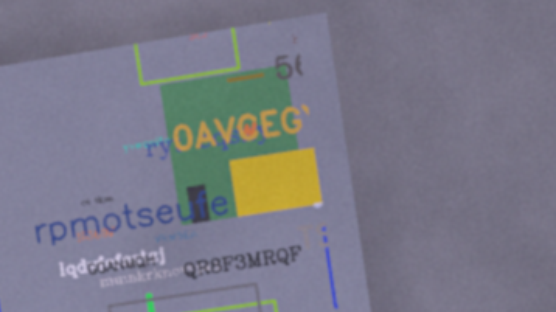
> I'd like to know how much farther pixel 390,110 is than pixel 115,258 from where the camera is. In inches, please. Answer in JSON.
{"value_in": 1.6}
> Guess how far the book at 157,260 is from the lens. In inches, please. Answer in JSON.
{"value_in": 6.5}
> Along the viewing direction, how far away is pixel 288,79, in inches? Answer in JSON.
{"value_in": 6.9}
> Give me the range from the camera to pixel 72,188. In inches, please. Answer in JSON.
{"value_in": 6.4}
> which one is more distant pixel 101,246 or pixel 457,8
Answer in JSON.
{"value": "pixel 457,8"}
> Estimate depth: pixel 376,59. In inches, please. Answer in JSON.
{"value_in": 8.1}
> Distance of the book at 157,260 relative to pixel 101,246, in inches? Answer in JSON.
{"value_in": 0.7}
